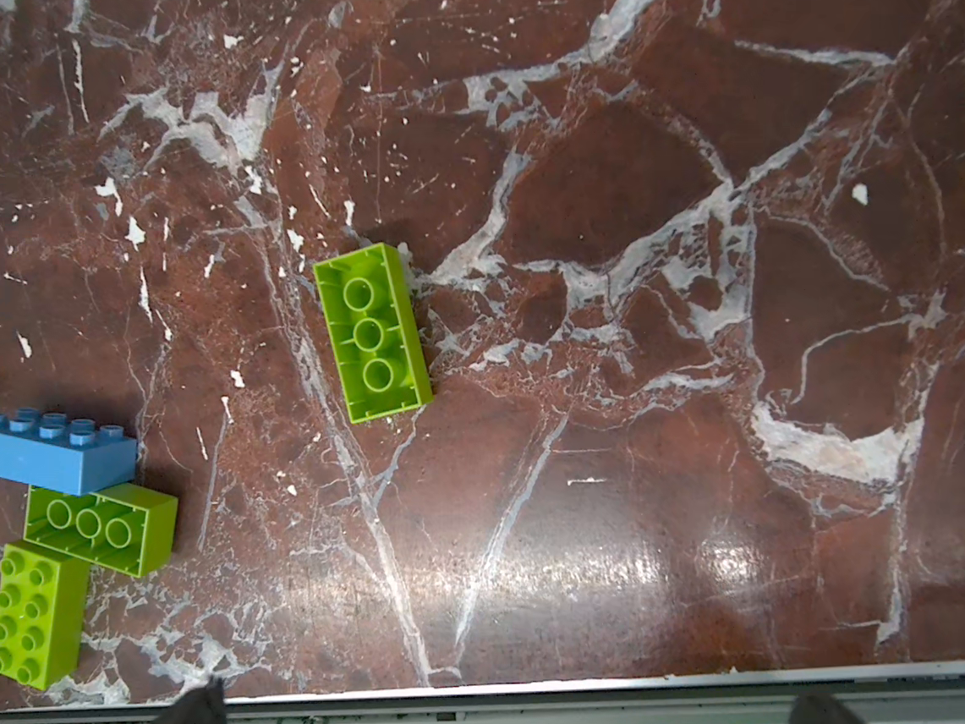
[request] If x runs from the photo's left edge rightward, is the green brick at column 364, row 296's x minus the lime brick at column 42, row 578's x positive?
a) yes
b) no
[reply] a)
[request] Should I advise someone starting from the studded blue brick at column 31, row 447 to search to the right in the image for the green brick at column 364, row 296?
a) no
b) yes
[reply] b)
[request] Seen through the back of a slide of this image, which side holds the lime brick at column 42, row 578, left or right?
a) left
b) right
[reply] b)
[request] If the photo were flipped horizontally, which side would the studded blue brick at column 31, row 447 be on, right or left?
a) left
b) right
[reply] b)
